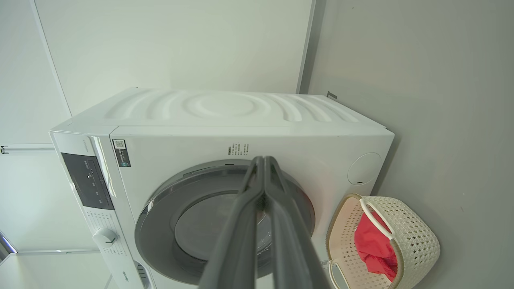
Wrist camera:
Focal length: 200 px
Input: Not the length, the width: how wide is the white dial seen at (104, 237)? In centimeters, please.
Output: 4.5
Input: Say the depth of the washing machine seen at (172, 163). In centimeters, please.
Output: 38.5
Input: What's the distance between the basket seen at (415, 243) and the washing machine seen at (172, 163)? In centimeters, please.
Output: 47.9
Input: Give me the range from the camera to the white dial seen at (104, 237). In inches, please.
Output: 17.2
